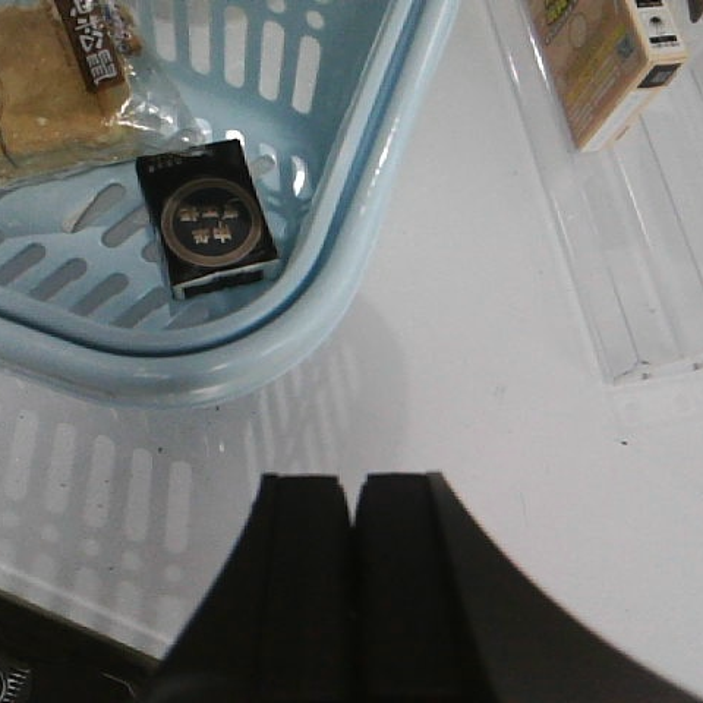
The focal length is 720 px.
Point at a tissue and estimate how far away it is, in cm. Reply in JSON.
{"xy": [208, 218], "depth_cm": 36.2}
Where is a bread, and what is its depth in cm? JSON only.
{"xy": [44, 81], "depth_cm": 35.0}
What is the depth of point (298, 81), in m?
0.377
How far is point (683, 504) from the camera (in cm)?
38.5
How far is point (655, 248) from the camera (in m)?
0.433
